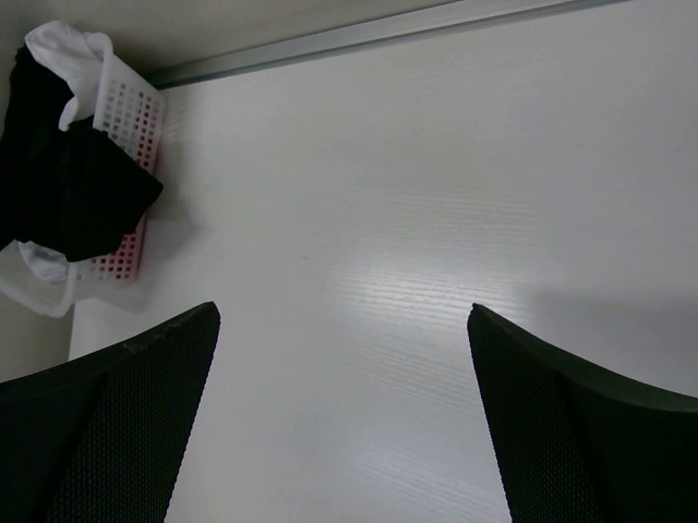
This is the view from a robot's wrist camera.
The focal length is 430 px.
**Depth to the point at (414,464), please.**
around 36.3 centimeters

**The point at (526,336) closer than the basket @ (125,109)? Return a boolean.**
true

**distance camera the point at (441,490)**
around 34.9 centimeters

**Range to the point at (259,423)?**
around 46.0 centimeters

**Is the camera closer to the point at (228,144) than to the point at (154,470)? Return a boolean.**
false

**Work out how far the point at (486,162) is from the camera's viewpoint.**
around 35.0 centimeters

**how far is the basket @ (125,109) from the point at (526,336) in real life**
around 57.6 centimeters

